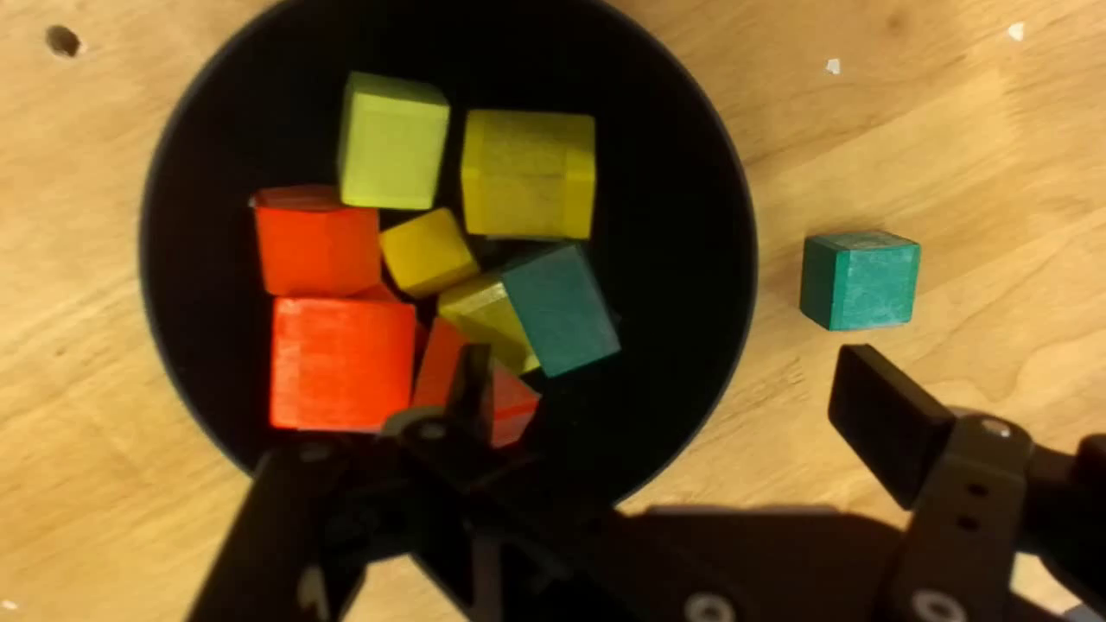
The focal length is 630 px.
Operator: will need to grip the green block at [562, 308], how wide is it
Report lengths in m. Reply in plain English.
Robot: The true width of the green block at [562, 308] is 0.028 m.
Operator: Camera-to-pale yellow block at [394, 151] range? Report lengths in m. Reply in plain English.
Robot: The pale yellow block at [394, 151] sits 0.188 m from the camera.
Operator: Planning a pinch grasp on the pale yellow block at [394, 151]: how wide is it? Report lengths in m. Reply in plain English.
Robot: The physical width of the pale yellow block at [394, 151] comes out to 0.029 m.
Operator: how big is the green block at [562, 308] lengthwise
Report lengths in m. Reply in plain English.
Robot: The object referred to as the green block at [562, 308] is roughly 0.041 m long.
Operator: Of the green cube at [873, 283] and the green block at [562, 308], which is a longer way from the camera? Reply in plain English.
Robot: Between the green cube at [873, 283] and the green block at [562, 308], the one lying at greater depth is the green cube.
